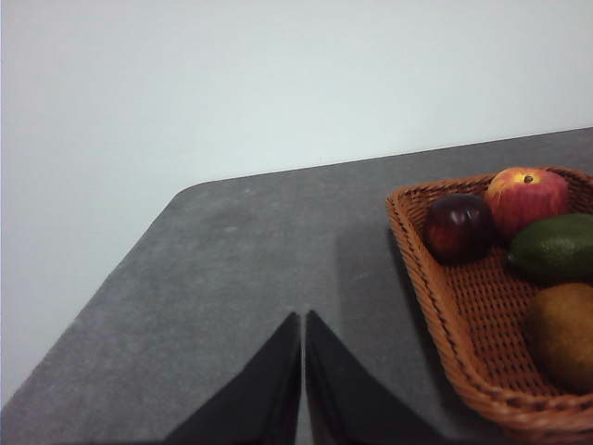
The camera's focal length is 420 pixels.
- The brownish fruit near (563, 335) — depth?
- ~25.0 cm
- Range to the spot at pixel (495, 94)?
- ~69.0 cm
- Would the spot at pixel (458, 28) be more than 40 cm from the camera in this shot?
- yes
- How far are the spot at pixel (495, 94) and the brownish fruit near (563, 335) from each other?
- ~54.3 cm
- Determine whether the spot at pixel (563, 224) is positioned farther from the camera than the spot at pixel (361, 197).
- no
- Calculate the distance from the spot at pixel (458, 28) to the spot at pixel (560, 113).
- ~23.0 cm
